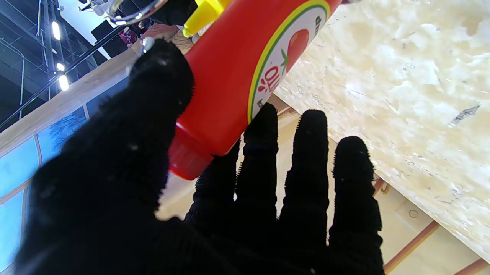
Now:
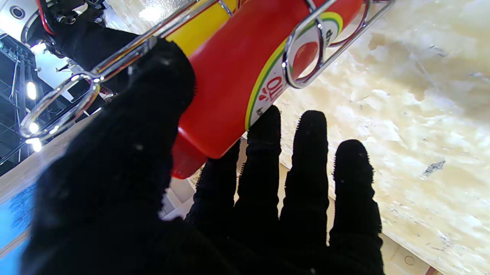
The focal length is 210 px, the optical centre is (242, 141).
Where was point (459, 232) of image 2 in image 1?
[472, 183]
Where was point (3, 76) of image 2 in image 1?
[28, 13]
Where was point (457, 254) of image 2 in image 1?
[464, 206]
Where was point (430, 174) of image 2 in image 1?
[460, 121]
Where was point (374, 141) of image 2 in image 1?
[409, 85]
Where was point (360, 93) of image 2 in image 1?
[406, 29]
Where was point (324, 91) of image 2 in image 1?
[367, 28]
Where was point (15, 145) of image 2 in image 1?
[44, 83]
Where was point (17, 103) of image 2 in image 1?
[43, 43]
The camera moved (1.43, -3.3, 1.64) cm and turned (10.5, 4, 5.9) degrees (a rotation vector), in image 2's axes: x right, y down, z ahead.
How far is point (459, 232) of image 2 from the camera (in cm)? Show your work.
Same point in image 1: (472, 183)
Lens distortion: too large to triangulate
Depth ≈ 21.6 cm
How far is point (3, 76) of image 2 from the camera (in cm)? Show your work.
Same point in image 1: (28, 13)
Lens distortion: too large to triangulate
Depth ≈ 310.9 cm
